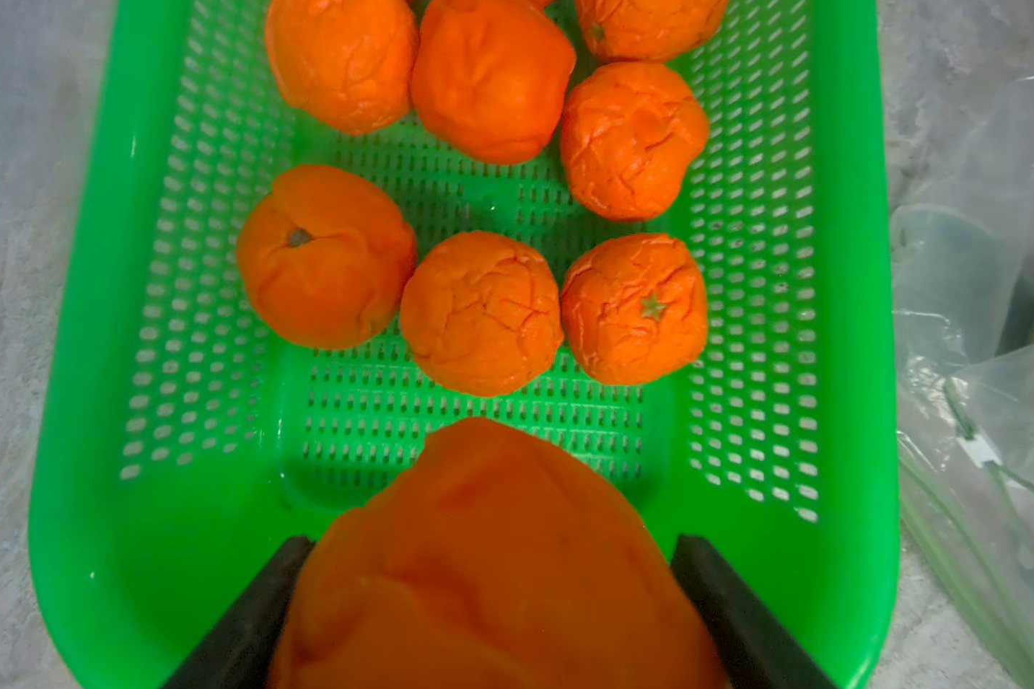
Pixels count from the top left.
the on-screen vertical direction for getting the orange at pixel x=327, y=242 to the green basket at pixel x=217, y=437 is down
To bring the orange at pixel x=327, y=242 to the horizontal middle of the image, push it to the right.
